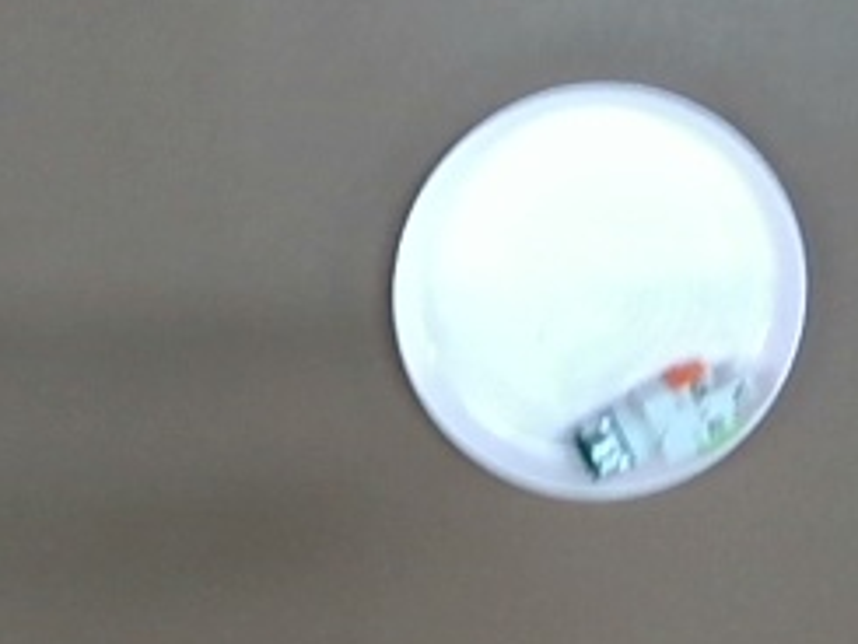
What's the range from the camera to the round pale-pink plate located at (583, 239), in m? 0.620 m
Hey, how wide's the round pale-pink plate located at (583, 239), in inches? 7.4 in
